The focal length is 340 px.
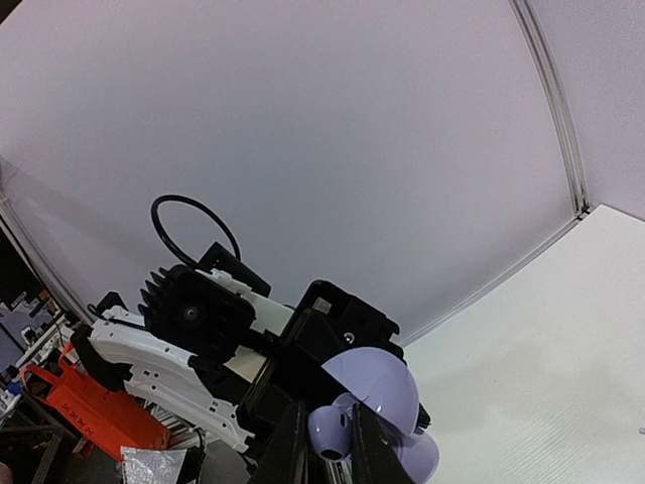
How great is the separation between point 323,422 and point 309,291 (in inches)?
4.67

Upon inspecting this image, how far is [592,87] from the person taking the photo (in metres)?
0.457

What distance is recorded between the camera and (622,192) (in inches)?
20.20

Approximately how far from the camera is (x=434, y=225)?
24.35 inches

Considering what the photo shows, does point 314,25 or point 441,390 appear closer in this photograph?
point 314,25

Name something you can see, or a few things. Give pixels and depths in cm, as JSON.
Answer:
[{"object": "lilac earbud", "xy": [329, 431], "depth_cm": 8.1}]

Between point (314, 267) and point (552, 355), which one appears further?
point (314, 267)

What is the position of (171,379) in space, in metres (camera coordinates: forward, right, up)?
(0.413, -0.208, -0.190)

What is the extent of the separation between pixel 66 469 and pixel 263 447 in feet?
11.738

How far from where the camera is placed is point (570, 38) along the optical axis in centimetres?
43.3

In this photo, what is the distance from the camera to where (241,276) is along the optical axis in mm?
257

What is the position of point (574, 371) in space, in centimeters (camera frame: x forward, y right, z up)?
(37.9, 36.1, -18.8)

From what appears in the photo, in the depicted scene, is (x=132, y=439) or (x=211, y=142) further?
(x=132, y=439)

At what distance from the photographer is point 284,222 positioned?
1.853ft

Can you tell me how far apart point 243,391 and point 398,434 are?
236 millimetres

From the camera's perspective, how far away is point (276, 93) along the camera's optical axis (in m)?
0.490

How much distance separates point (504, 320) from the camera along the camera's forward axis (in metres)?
0.538

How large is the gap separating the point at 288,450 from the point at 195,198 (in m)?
0.511
